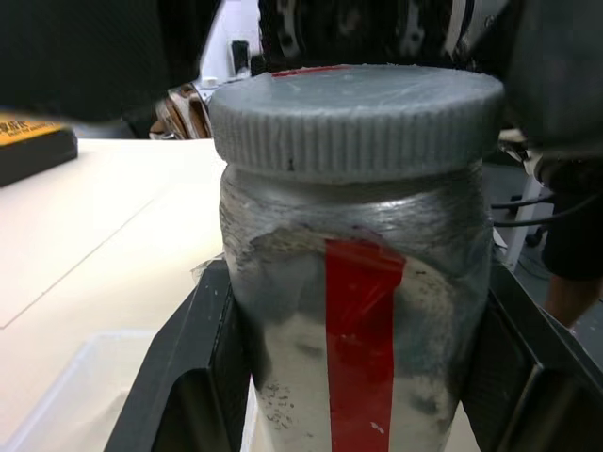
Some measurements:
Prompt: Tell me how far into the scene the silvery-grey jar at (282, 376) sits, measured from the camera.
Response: About 7.1 cm.

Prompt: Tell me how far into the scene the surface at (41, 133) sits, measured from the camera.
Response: About 60.3 cm.

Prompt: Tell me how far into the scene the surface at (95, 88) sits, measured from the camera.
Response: About 7.8 cm.

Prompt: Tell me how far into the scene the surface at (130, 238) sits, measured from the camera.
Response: About 40.6 cm.

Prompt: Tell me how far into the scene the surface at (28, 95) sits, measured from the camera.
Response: About 6.7 cm.

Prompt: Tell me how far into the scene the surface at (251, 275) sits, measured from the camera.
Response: About 6.3 cm.

